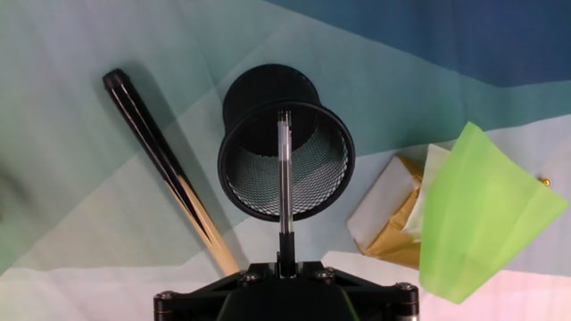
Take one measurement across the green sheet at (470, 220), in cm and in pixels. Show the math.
Physical size ≈ 13.7 cm
Endpoints: (420, 280), (517, 165)
Size in the image = √((517 - 420)² + (280 - 165)²) = 150 px
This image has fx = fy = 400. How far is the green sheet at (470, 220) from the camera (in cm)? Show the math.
Depth = focal length × physical size / size in the image = 400 × 13.7 / 150 = 36.5 cm
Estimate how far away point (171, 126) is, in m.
0.336
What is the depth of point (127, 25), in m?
0.293
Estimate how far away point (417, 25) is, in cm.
32.5
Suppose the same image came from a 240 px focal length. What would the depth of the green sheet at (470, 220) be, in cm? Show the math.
Depth = focal length × physical size / size in the image = 240 × 13.7 / 150 = 21.9 cm
